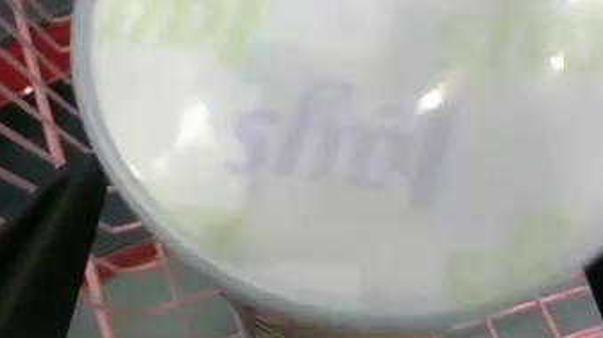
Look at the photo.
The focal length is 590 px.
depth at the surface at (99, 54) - 2.6 in
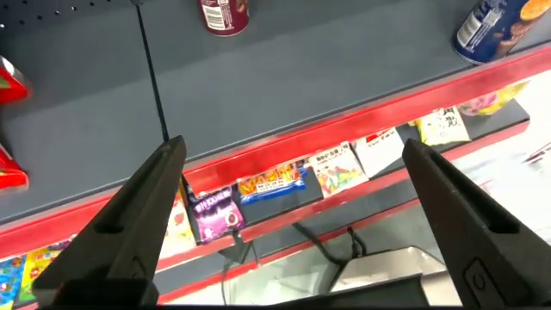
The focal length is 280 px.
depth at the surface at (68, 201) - 11.9 in
